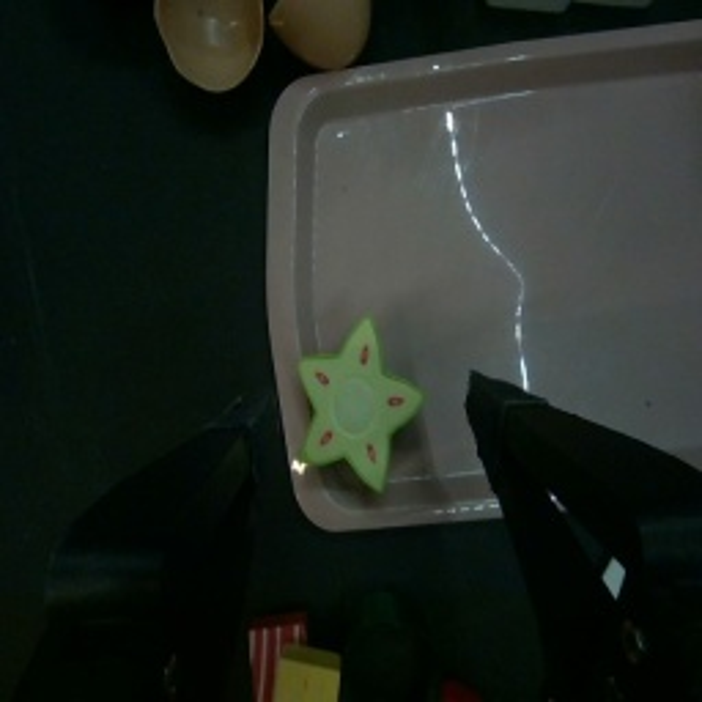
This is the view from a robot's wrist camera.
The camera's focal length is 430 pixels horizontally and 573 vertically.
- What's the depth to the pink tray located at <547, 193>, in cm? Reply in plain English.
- From the viewpoint of this photo, the pink tray located at <547, 193> is 22.2 centimetres away.
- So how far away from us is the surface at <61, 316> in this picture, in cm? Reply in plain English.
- The surface at <61, 316> lies at roughly 23.9 centimetres from the camera.
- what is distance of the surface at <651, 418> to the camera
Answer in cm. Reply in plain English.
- The surface at <651, 418> lies at roughly 21.4 centimetres from the camera.
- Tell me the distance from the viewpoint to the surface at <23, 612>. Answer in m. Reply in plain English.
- The range from the camera to the surface at <23, 612> is 0.231 metres.
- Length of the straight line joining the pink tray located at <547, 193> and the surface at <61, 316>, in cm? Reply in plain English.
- A straight line from the pink tray located at <547, 193> to the surface at <61, 316> would be 26.9 centimetres long.
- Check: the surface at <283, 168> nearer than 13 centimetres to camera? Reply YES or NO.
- NO
